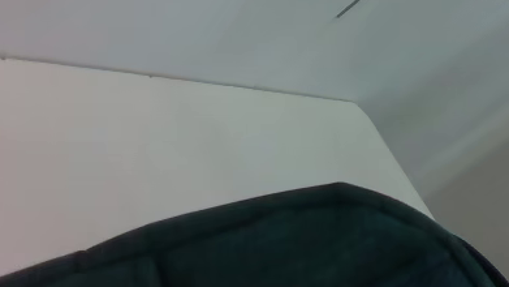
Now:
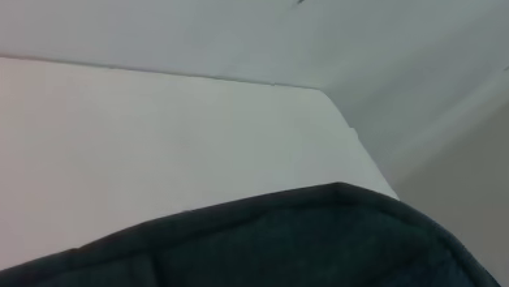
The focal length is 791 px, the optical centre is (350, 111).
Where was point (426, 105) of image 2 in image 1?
[456, 119]
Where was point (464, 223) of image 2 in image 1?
[492, 239]
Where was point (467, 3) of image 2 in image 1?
[500, 19]
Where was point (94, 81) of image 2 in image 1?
[142, 89]
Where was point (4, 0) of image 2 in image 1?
[64, 11]
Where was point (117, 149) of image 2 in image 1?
[163, 154]
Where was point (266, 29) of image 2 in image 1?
[304, 42]
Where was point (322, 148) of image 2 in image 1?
[355, 159]
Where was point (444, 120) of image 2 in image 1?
[474, 135]
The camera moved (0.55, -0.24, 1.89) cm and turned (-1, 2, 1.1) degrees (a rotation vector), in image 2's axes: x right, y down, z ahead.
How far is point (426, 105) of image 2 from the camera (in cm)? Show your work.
Match in image 1: (456, 119)
Lens distortion: small
Without the rotation = (456, 119) rotated by (1, -2, -1.1) degrees = (428, 103)
Disparity in x = 428 - 426 = 2 px, too small to triangulate
Estimated depth ~ 122.2 cm
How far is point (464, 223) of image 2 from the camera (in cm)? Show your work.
Match in image 1: (492, 239)
Lens distortion: small
Without the rotation = (492, 239) rotated by (1, -2, -1.1) degrees = (466, 222)
Disparity in x = 466 - 464 = 2 px, too small to triangulate
Estimated depth ~ 171.9 cm
